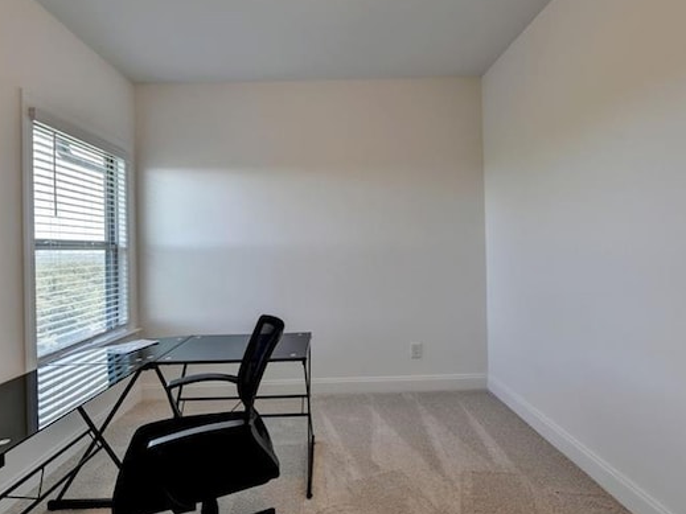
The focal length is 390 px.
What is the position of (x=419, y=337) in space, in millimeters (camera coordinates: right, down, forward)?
(640, 679, 3307)

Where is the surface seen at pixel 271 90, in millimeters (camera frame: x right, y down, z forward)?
(-603, -1395, 3189)

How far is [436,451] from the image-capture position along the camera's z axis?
7.73 ft

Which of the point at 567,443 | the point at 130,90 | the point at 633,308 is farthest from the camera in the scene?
the point at 130,90

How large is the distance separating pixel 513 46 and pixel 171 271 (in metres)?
3.11

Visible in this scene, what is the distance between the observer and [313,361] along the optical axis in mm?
3243

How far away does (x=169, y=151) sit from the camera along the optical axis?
10.4 feet

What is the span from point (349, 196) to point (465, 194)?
0.98m

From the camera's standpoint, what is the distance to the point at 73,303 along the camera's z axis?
2.41 meters

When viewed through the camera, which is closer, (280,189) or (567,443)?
(567,443)

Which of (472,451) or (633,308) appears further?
(472,451)

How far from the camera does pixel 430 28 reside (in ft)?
8.18

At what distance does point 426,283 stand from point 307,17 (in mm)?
2148

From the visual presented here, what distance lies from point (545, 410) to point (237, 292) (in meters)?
2.36

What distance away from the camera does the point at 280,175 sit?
126 inches

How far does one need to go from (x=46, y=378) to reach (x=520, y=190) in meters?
3.00

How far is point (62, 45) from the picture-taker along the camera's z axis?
7.54 feet

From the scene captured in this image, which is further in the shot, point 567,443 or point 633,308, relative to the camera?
point 567,443

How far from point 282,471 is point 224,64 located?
2.79 m

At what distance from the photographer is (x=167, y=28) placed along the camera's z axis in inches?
93.1

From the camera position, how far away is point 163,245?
10.4ft

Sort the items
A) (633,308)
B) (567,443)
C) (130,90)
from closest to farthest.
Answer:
(633,308)
(567,443)
(130,90)

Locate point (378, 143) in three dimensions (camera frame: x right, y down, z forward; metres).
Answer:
(0.29, -0.96, 3.25)
